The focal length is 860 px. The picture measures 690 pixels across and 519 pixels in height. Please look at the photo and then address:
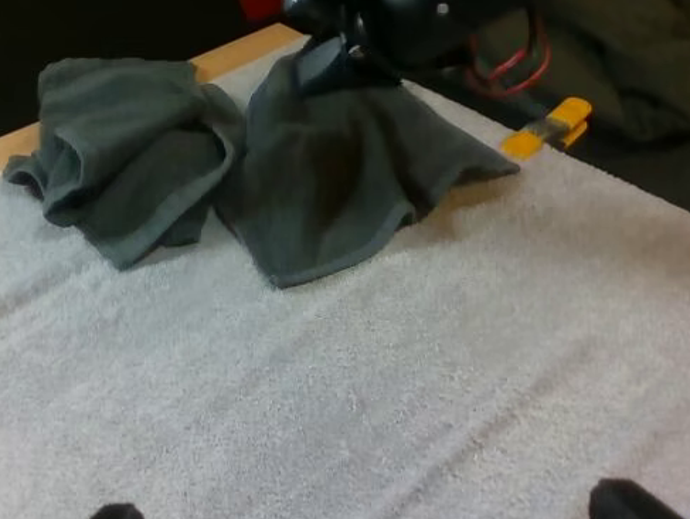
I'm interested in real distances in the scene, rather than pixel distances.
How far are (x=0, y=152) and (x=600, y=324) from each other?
42.1 centimetres

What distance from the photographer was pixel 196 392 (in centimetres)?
46.3

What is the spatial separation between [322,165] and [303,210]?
0.147 ft

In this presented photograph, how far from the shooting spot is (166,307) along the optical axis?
0.510m

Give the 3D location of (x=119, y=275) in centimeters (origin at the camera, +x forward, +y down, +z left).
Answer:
(52.7, 1.0, 13.8)

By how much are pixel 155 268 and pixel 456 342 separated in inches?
7.51

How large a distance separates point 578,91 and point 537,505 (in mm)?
644

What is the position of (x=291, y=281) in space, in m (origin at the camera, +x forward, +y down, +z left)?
(0.531, 0.014, 0.033)

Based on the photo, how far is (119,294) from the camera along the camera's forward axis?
1.690ft

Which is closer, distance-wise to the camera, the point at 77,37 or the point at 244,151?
the point at 244,151

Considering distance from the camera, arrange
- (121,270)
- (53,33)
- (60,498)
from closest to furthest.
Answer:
1. (60,498)
2. (121,270)
3. (53,33)

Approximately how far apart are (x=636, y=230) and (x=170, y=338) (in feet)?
1.042

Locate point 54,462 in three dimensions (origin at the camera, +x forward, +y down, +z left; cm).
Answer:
(42.4, 10.0, 14.3)

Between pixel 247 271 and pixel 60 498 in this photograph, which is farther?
pixel 247 271

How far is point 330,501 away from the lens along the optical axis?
421mm

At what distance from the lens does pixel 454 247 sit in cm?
57.2

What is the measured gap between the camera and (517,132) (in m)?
0.665

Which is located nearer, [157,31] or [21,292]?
[21,292]

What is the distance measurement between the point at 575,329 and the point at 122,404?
0.265m

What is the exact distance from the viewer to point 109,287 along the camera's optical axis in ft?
1.702

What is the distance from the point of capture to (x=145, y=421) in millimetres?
446

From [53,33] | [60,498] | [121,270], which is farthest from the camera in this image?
[53,33]

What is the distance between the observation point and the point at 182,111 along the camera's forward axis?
58.5 cm
